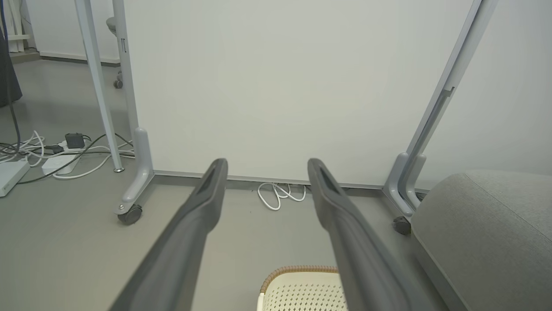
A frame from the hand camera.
Which of the two, the point at 61,97 or the point at 245,46, is further from the camera?
a: the point at 61,97 b: the point at 245,46

a: the point at 61,97

I want the depth gap: how far behind the point at 270,258 is the point at 505,139?
a: 11 centimeters b: 7 centimeters c: 28 centimeters d: 18 centimeters

d: 18 centimeters

Compute the depth of the point at 215,84 in camera coordinates.
a: 36 centimeters b: 64 centimeters

b: 64 centimeters

